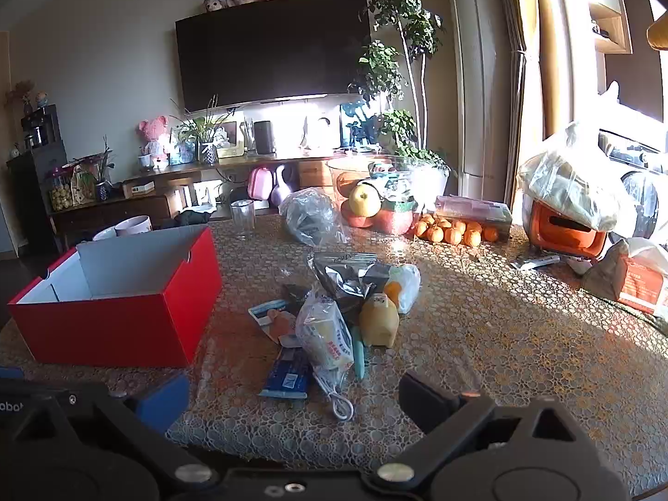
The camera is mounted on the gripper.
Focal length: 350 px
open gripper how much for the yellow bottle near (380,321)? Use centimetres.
4.9 centimetres, roughly.
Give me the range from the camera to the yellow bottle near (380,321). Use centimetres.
Somewhere near 39.3 centimetres.
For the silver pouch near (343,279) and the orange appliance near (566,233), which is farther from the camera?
The orange appliance is deeper.
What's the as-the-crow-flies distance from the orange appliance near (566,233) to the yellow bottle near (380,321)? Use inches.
I get 19.4 inches.
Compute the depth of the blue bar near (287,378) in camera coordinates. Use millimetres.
Roughly 359 millimetres.
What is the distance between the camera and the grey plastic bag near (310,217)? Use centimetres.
67.0 centimetres from the camera.
